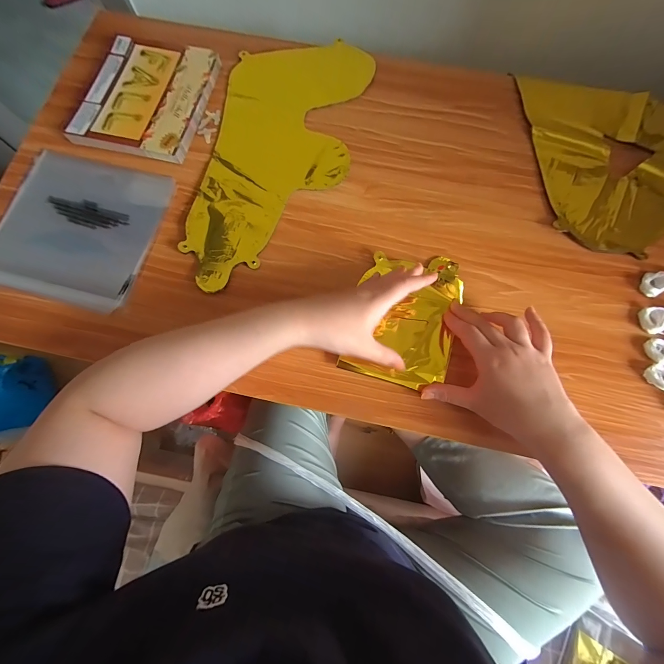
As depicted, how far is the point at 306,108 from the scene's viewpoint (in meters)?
0.436

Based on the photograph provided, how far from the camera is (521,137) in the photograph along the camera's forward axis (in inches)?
16.94

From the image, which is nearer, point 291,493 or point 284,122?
point 284,122

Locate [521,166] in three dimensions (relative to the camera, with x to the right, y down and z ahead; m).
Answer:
(0.267, -0.234, 0.422)

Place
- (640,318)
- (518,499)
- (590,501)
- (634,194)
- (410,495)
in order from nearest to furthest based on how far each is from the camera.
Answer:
(590,501)
(640,318)
(634,194)
(518,499)
(410,495)

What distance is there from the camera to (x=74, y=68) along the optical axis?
0.475 metres

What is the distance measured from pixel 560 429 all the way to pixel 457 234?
25.7cm

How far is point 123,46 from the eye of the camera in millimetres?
443

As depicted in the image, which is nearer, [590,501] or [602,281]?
[590,501]

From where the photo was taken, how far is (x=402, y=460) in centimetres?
93.0

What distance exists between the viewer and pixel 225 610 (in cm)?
20.8

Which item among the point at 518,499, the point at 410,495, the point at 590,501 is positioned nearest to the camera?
the point at 590,501

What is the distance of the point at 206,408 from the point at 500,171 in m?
0.615

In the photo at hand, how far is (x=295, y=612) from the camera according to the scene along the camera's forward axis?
212 mm

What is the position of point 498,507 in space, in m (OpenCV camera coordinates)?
(0.275, 0.290, 0.496)

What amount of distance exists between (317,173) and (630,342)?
45.3cm

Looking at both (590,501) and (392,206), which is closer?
(590,501)

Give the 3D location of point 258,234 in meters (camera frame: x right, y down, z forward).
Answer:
(-0.096, -0.127, 0.391)

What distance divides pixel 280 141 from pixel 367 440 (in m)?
0.862

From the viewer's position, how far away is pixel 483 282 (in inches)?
15.08

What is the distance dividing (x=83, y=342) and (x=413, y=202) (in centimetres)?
48.9

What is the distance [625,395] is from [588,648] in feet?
1.886

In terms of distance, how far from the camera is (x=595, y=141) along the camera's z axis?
0.428m
